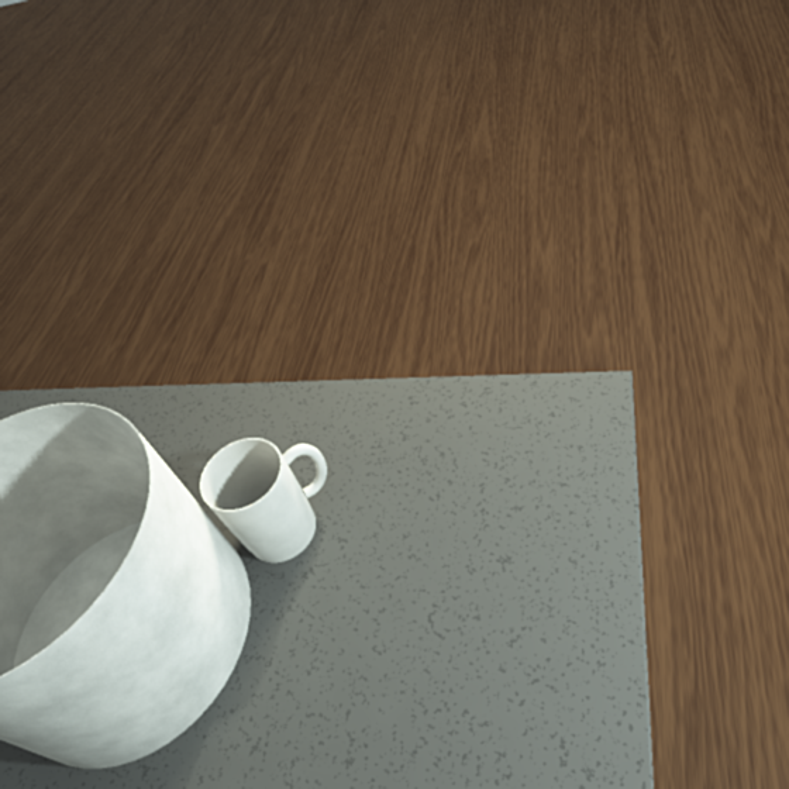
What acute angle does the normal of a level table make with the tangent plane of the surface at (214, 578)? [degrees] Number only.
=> 1
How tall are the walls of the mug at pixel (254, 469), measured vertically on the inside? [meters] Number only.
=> 0.099
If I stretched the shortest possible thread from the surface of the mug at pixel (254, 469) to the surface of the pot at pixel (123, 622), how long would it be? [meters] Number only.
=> 0.007
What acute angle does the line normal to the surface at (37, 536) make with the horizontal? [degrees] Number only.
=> 1
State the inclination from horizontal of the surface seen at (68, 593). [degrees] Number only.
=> 0
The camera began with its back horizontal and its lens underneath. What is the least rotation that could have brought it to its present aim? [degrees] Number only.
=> 42
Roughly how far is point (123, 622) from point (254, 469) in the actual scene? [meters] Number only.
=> 0.219
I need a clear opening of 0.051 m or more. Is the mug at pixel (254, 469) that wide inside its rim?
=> Yes.
